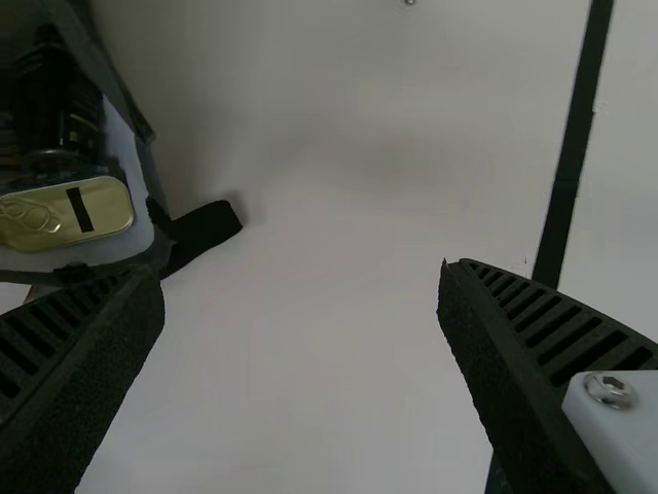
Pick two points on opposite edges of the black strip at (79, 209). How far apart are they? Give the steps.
Actual span ≈ 4.0 cm
Opposite edges: (72, 189), (88, 232)
Apparent span = sqrt((88 - 72)^2 + (232 - 189)^2) = 46 px
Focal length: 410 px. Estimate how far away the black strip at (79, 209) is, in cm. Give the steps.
Distance = focal length * actual span / apparent span = 410 * 4.0 / 46 = 35.7 cm
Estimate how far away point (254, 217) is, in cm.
37.5
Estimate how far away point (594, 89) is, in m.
0.337
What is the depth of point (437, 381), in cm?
30.7
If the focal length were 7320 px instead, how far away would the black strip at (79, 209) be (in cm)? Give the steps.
Distance = focal length * actual span / apparent span = 7320 * 4.0 / 46 = 636.5 cm
